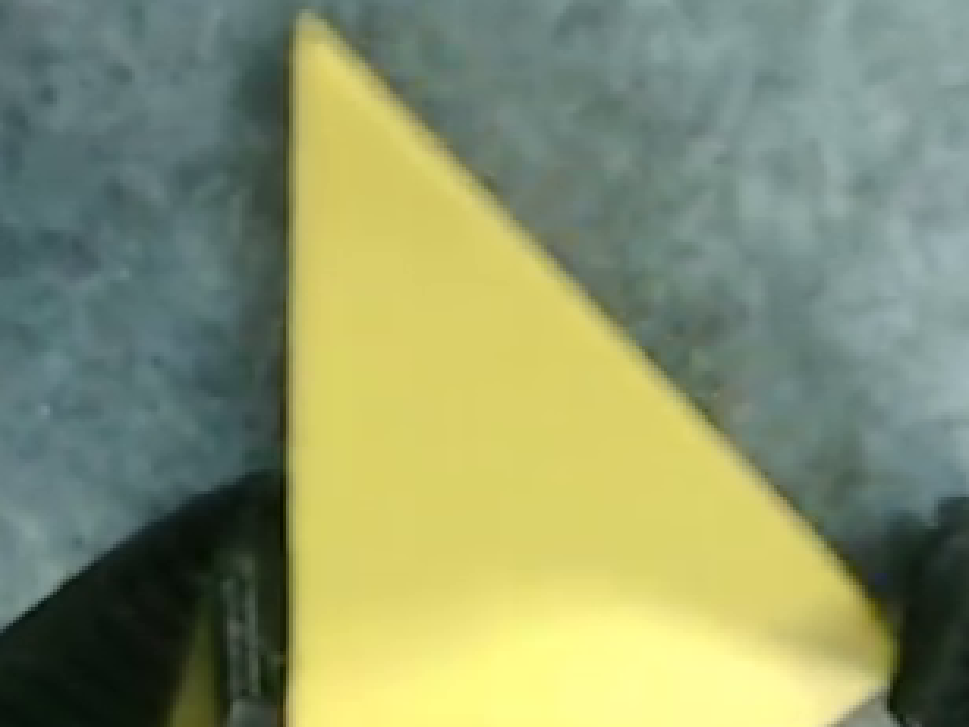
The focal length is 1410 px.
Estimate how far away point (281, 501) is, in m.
0.112
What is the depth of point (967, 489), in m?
0.116
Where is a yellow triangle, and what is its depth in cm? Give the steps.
Position in the image: (571, 631)
Endpoints: (291, 509), (795, 515)
Apparent span = sqrt((795 - 291)**2 + (515 - 509)**2) = 504 px
Actual span ~ 3.8 cm
Distance = focal length * actual span / apparent span = 1410 * 3.8 / 504 = 10.6 cm
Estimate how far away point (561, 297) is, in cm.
10.1
